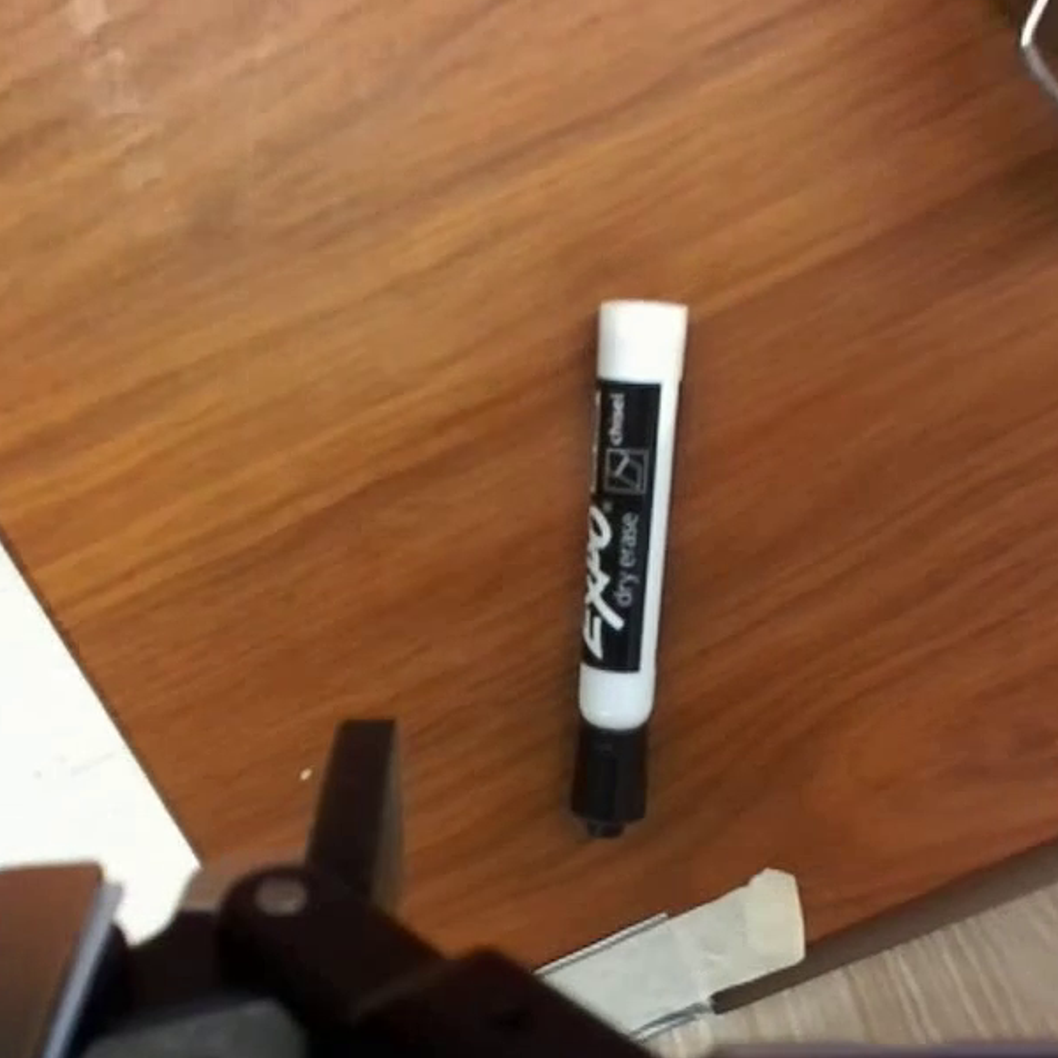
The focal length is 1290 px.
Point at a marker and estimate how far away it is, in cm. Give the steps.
Position in the image: (644, 327)
Edge pixels: (607, 837), (644, 302)
Apparent size = √((644 − 607)² + (837 − 302)²) = 536 px
True size ≈ 12.1 cm
Distance = focal length × true size ÷ apparent size = 1290 × 12.1 ÷ 536 = 29.1 cm
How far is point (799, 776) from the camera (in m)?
0.307
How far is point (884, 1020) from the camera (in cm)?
31.1
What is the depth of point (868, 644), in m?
0.298
